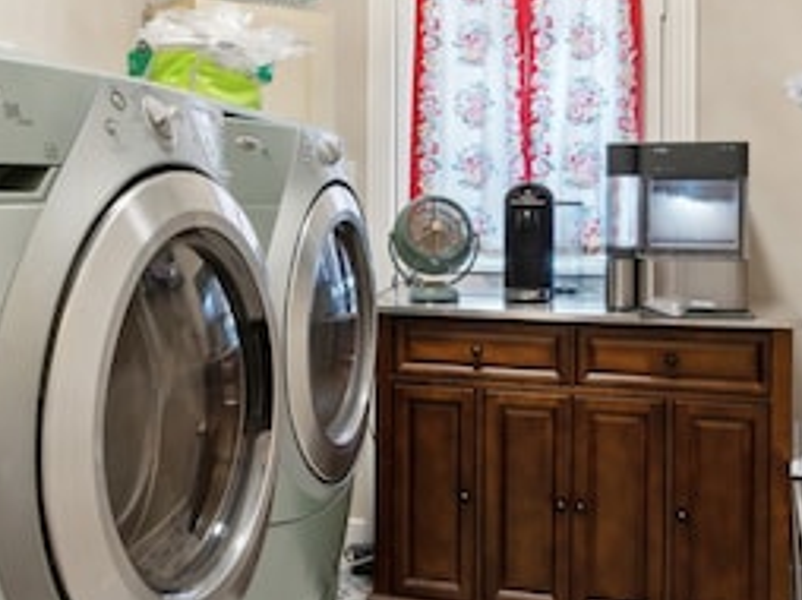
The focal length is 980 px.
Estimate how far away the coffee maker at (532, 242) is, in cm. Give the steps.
Edges: (529, 181), (528, 303)
True span ≈ 32.5 cm
Span in the image = √((529 - 528)² + (303 - 181)²) = 122 px
Depth = focal length · true span / span in the image = 980 · 32.5 / 122 = 261.1 cm
